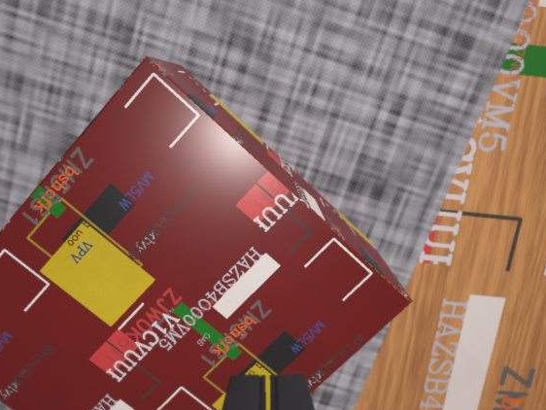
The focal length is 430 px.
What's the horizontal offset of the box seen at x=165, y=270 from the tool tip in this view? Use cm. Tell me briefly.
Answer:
About 4.3 cm to the left, I think.
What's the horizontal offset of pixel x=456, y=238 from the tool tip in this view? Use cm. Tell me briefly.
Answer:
About 11.5 cm to the right, I think.
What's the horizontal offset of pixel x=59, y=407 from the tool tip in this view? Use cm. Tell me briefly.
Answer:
About 9.5 cm to the left, I think.
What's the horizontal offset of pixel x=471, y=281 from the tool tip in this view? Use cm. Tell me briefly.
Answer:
About 12.8 cm to the right, I think.
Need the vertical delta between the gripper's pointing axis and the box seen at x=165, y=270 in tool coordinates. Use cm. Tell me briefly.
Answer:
Approximately 0.5 cm up.
